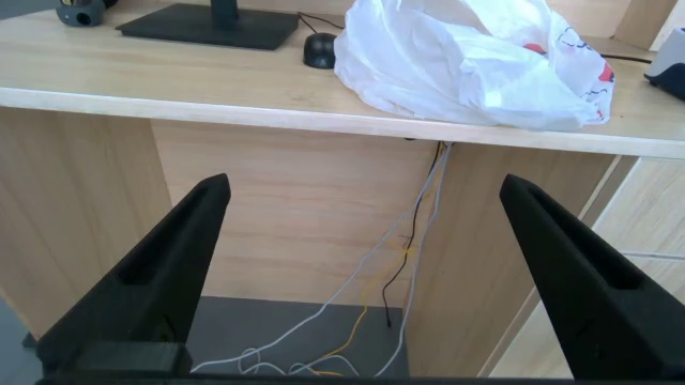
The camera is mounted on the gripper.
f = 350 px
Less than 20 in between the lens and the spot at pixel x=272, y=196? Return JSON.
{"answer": false}
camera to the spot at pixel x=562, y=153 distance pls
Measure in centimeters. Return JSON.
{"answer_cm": 44.6}
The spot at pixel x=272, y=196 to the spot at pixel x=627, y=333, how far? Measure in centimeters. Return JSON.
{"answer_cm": 93.4}
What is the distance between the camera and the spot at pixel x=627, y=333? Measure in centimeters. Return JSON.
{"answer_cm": 7.3}
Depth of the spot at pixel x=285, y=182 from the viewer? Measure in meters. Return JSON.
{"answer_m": 0.943}
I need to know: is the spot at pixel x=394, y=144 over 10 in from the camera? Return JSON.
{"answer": true}
